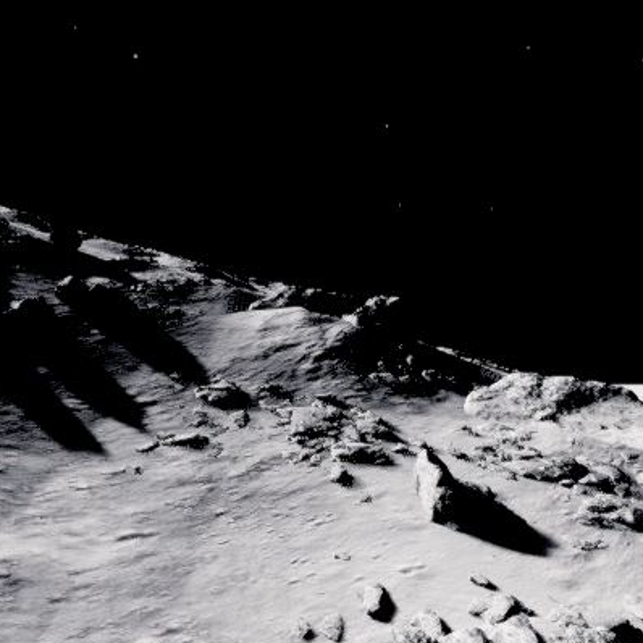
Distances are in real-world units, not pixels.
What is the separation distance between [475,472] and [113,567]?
49.9 ft

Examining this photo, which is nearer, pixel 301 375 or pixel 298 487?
pixel 298 487

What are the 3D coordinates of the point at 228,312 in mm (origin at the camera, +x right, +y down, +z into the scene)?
(-8059, -596, 43345)

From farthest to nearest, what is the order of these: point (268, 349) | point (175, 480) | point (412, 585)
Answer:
point (268, 349) → point (175, 480) → point (412, 585)

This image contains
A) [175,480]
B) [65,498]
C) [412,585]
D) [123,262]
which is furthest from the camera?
[123,262]

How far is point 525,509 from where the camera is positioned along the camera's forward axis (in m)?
19.9

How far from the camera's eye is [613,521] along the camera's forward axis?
1878 cm

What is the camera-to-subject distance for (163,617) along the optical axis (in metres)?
13.6

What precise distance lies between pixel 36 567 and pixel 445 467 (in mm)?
14511

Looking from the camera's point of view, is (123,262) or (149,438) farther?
(123,262)

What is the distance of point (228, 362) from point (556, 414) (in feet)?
65.1

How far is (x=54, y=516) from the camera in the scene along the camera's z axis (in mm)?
17857

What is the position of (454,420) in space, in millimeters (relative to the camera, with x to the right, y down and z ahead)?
(7371, 5772, 30236)

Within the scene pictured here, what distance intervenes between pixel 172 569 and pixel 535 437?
766 inches

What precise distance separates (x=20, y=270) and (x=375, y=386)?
110 feet

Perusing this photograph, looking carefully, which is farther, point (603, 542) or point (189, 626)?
point (603, 542)

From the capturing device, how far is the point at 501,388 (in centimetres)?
3396

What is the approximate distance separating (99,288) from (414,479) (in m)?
30.0

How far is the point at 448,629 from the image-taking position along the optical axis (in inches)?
542

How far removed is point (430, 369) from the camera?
36681 mm

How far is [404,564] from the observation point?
1661cm

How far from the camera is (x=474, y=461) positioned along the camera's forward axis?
24061mm

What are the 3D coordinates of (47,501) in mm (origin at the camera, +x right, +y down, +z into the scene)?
(-10769, 7130, 18851)
